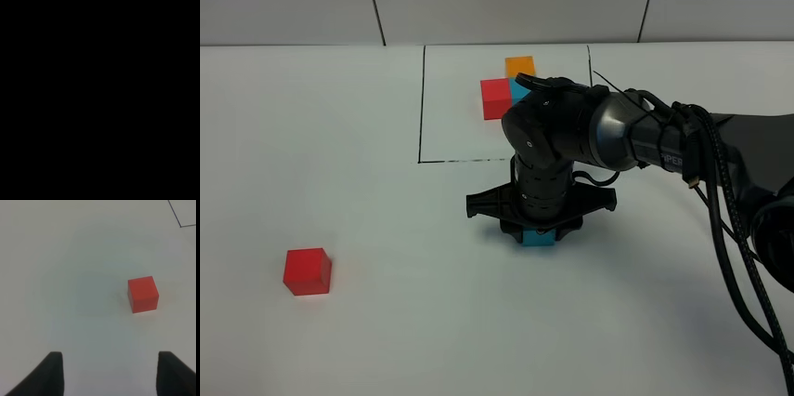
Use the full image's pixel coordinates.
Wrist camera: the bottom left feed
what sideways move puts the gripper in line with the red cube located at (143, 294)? Right 5.3cm.
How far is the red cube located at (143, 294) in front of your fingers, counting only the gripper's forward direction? 23.4cm.
